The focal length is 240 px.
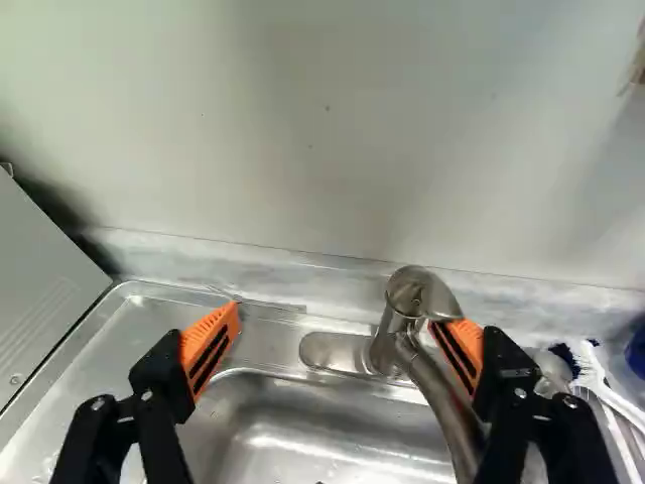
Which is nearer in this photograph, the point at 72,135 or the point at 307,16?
the point at 307,16

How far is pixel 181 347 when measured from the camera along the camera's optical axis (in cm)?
12.6

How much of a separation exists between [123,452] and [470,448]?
0.17 m

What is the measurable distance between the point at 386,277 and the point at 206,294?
0.31m

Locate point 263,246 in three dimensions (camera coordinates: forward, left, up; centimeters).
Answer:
(39.1, 11.1, 1.0)

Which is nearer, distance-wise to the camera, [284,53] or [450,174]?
[284,53]

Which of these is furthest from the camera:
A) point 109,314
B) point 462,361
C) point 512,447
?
point 109,314

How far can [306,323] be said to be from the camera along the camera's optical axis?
1.308 feet

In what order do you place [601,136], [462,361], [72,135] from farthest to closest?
[72,135]
[601,136]
[462,361]

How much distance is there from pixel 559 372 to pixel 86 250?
2.499ft

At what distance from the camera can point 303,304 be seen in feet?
1.38

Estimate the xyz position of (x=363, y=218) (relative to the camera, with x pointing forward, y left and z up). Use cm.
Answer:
(31.8, -4.2, 4.5)

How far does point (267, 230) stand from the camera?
1.191ft

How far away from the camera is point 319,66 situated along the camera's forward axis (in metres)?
0.21

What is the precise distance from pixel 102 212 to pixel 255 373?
0.37 meters

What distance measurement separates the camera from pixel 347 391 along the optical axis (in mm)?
337

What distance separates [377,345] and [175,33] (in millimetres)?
387

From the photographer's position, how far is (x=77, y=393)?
32.5cm

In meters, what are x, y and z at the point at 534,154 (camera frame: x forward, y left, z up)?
(0.228, -0.196, 0.094)

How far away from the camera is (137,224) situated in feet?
1.33

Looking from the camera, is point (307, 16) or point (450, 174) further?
point (450, 174)

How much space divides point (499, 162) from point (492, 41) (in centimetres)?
10.5

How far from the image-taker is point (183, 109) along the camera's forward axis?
25.4 centimetres
